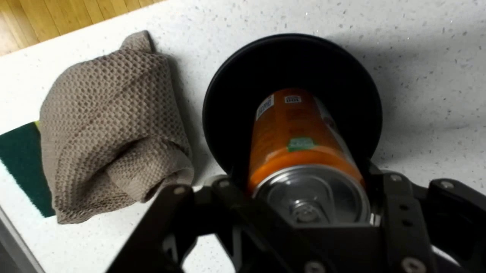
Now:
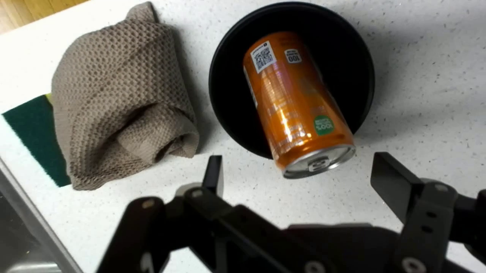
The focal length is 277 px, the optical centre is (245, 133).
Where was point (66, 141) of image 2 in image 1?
[52, 174]
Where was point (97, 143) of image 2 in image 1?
[84, 177]
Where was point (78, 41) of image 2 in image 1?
[69, 71]
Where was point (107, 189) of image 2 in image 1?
[96, 219]
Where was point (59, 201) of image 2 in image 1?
[45, 231]
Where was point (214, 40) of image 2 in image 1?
[212, 70]
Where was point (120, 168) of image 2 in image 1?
[109, 201]
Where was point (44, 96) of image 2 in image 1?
[33, 123]
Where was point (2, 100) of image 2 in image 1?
out of view
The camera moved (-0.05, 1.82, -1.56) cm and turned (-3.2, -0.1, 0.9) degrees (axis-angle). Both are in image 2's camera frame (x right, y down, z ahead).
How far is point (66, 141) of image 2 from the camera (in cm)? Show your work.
Same point in image 1: (52, 174)
Lens distortion: small
With the camera's turn undone = (52, 174) rotated by (3.2, 0.1, -0.9) degrees = (55, 161)
Parallax in y = 161 - 141 = 20 px
Pixels from centre = 161 - 133 = 28 px
Depth = (focal length * move down - pixels from centre * move ahead) / parallax = (277 * 1.82 - 28 * (-1.56)) / 20 = (504.14 - (-43.68)) / 20 = 547.82 / 20 = 27.4 cm
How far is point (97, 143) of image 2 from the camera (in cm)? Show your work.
Same point in image 1: (84, 177)
Lens distortion: small
With the camera's turn undone = (84, 177) rotated by (3.2, 0.1, -0.9) degrees = (86, 164)
Parallax in y = 164 - 143 = 21 px
Pixels from centre = 164 - 133 = 31 px
Depth = (focal length * move down - pixels from centre * move ahead) / parallax = (277 * 1.82 - 31 * (-1.56)) / 21 = (504.14 - (-48.36)) / 21 = 552.5 / 21 = 26.3 cm
